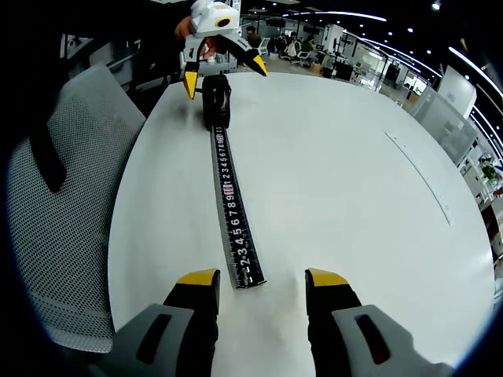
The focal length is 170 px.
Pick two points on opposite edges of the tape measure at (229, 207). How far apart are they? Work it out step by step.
True span ≈ 2.7 cm
Edges: (218, 210), (243, 204)
Span in the image = √((243 − 218)² + (210 − 204)²) = 26 px
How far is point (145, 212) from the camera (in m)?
0.17
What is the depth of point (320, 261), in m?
0.15
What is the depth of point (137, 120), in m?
0.28
